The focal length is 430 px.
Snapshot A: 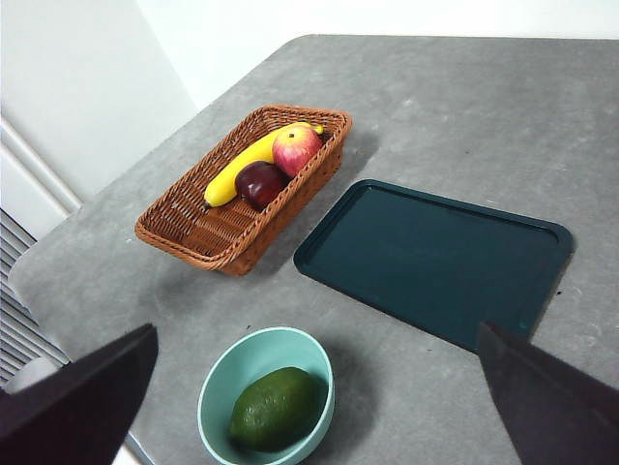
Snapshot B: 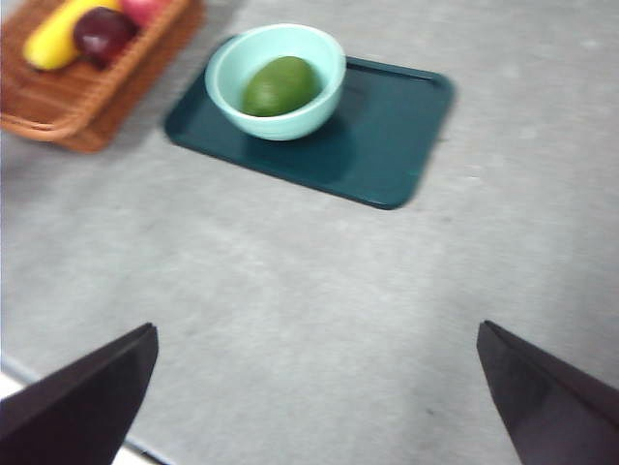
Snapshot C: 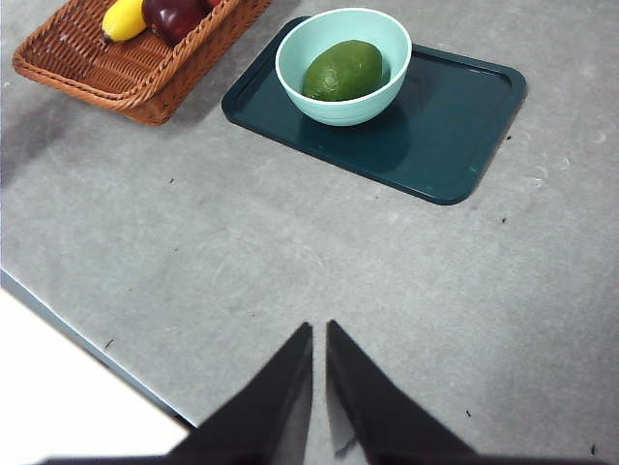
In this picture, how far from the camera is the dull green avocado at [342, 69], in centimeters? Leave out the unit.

38.4

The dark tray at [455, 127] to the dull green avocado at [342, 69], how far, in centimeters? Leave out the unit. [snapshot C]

11.5

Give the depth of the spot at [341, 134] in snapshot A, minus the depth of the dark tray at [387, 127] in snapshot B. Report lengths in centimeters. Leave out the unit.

15.9

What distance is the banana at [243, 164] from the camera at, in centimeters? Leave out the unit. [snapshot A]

61.5

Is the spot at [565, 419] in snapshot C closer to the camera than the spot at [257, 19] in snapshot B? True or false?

true

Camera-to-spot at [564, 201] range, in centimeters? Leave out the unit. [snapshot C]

35.1

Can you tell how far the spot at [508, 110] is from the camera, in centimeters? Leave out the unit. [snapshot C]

39.5

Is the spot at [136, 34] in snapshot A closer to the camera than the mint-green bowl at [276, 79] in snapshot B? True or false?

false

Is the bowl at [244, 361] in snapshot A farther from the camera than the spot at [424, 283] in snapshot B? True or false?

true

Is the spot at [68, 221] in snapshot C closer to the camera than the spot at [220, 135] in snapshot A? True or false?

true

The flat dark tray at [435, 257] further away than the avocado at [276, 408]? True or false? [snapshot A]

true

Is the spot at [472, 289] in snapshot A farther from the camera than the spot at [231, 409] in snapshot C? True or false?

true

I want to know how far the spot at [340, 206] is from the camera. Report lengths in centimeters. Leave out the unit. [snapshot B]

38.4

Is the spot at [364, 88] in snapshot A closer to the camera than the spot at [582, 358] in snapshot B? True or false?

false

